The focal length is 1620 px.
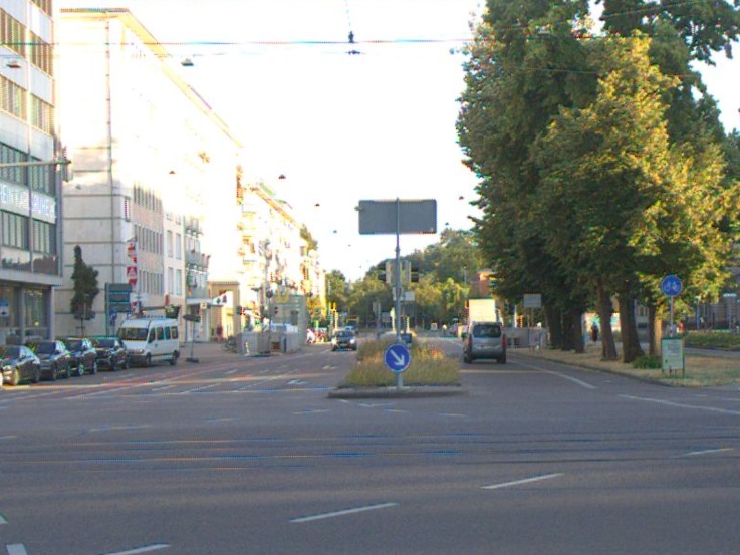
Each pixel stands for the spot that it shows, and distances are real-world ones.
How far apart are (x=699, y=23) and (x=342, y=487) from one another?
5157cm

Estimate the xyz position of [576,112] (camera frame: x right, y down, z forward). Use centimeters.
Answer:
(809, -612, 6327)

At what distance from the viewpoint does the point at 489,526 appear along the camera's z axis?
12.6m

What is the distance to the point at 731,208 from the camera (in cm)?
5631

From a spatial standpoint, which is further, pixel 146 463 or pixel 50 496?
pixel 146 463

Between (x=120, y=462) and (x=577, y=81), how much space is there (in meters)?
46.2

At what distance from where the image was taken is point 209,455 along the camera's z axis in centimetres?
1986

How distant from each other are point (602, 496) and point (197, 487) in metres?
3.92

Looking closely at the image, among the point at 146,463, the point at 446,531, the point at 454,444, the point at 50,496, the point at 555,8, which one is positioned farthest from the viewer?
the point at 555,8

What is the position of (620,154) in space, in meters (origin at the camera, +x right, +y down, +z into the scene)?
(8.34, -3.92, 53.96)

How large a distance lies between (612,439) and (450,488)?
612 centimetres

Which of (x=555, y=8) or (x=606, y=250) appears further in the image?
(x=555, y=8)

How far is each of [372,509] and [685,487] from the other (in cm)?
326

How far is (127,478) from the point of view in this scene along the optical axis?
55.9 ft

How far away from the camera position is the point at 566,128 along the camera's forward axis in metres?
55.6

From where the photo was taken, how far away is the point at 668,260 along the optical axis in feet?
176

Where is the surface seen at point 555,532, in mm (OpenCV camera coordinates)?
(1417, 1852, 12241)

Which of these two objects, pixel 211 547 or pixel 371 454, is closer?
pixel 211 547

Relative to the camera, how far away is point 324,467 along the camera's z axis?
1798 centimetres

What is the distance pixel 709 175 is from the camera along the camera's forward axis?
185ft

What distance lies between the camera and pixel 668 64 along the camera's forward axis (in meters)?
61.1

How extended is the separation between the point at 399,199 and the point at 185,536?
3008 centimetres

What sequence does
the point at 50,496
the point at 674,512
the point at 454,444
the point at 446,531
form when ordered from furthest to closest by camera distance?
1. the point at 454,444
2. the point at 50,496
3. the point at 674,512
4. the point at 446,531
